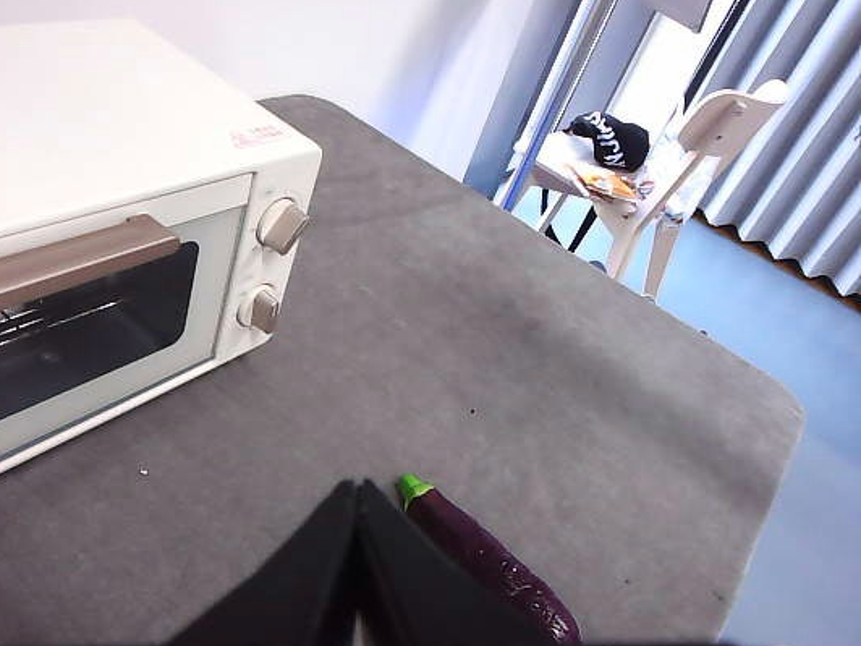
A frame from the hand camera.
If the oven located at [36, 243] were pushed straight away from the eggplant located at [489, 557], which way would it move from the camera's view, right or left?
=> left
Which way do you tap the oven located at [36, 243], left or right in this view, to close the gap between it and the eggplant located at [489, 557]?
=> right
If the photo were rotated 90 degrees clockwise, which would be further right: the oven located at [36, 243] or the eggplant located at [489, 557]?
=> the oven
